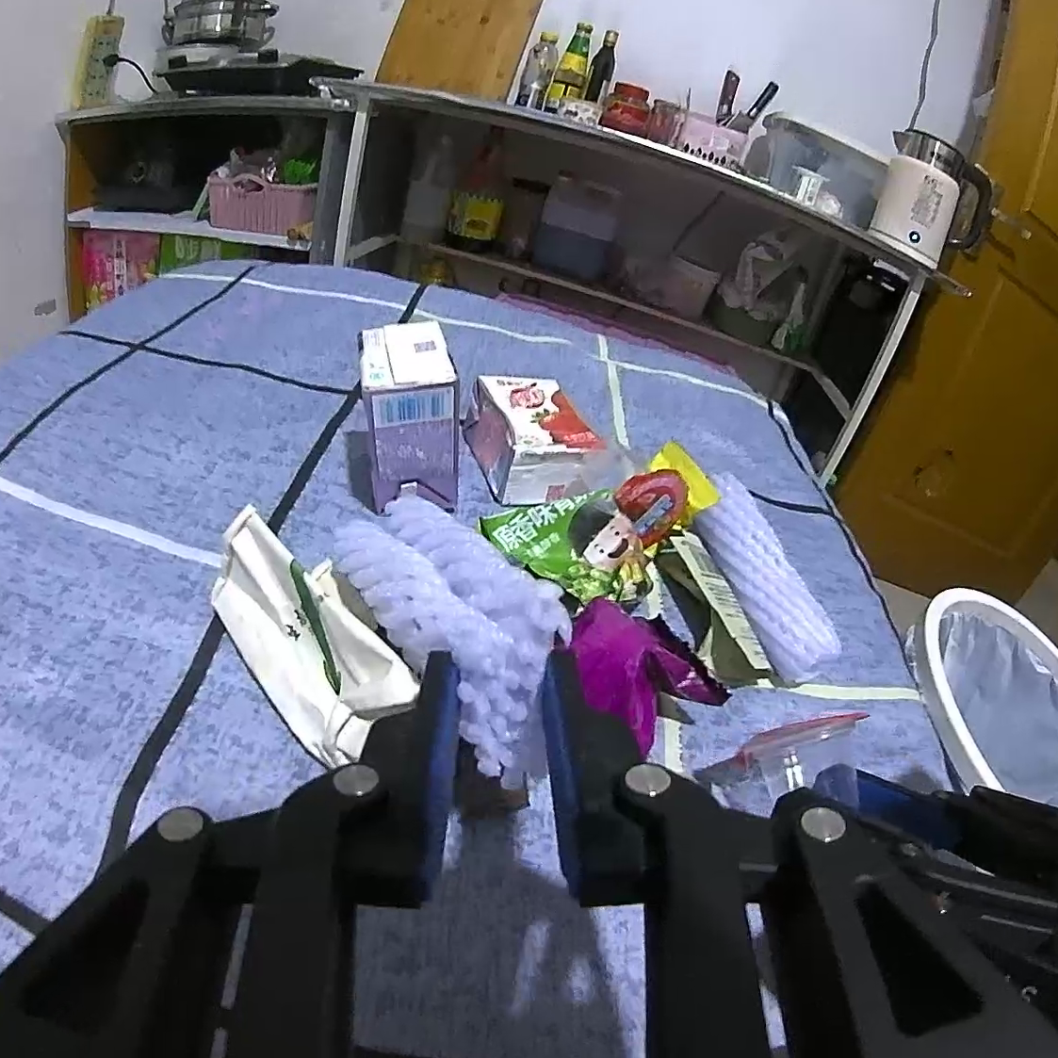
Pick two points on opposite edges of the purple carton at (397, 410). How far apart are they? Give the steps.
Actual span ≈ 3.8 cm
Edge pixels: (362, 412), (458, 408)
Span in the image = √((458 - 362)² + (412 - 408)²) = 96 px
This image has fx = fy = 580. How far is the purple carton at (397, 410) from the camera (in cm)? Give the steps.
Depth = focal length · actual span / span in the image = 580 · 3.8 / 96 = 23.0 cm
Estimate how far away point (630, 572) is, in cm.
22.2
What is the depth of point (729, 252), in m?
1.176
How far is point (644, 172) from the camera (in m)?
1.112
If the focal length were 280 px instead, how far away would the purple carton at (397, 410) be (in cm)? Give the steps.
Depth = focal length · actual span / span in the image = 280 · 3.8 / 96 = 11.1 cm
